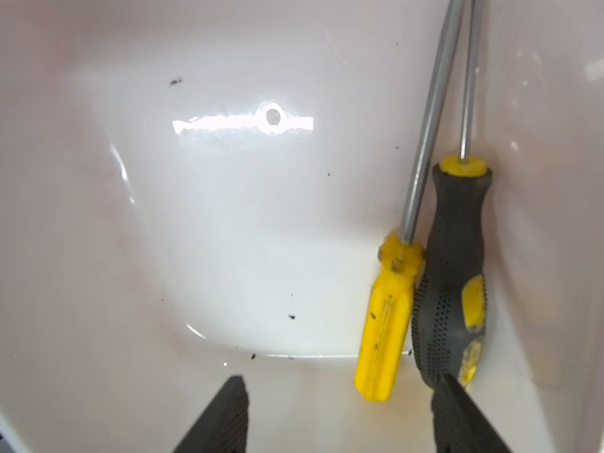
<question>At what distance from the camera does the black-and-yellow-handled screwdriver at (453, 251) appear?</question>
<answer>about 4.9 inches</answer>
<question>gripper pushed 2 inches where it points... still short of the yellow-handled screwdriver at (386, 310)? Yes or no?</question>
<answer>no</answer>
<question>sideways + vertical offset from gripper axis to the black-and-yellow-handled screwdriver at (453, 251)</question>
<answer>right 1.3 inches / up 0.5 inches</answer>
<question>Which side would I find the yellow-handled screwdriver at (386, 310) on relative to my fingers, left or right?</question>
<answer>right</answer>
